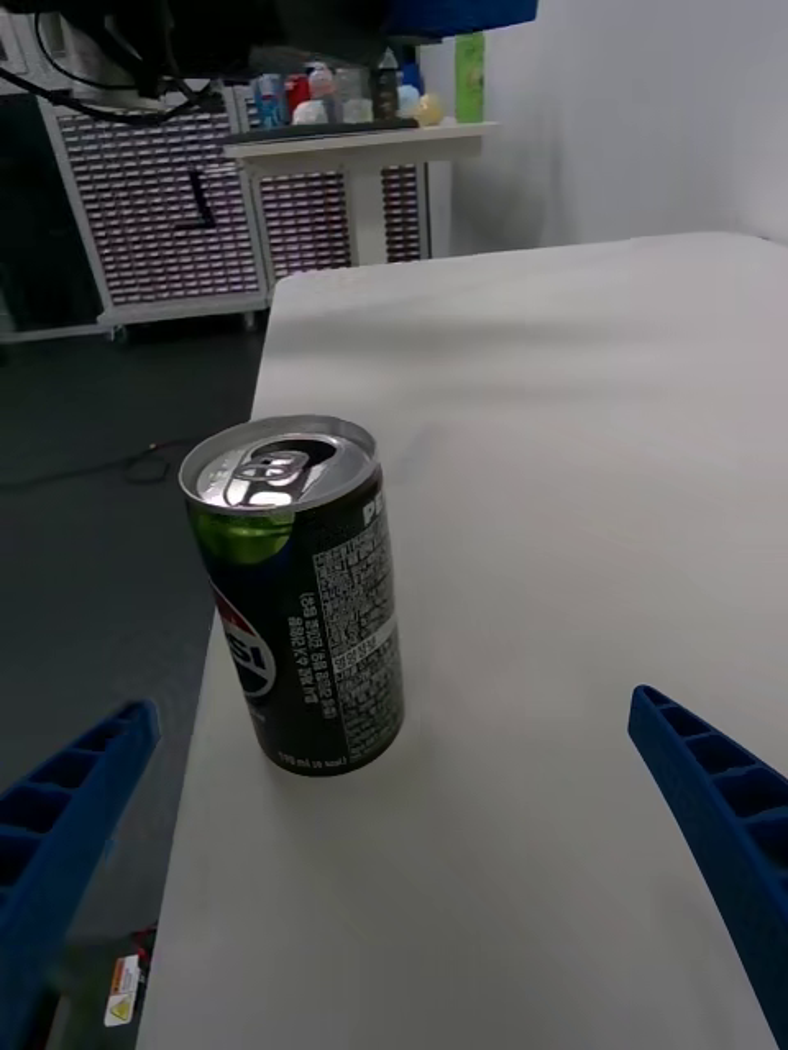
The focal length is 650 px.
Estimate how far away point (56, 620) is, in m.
1.58
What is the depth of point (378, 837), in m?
0.19
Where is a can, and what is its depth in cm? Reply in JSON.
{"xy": [294, 542], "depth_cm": 15.2}
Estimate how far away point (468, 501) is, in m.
0.34
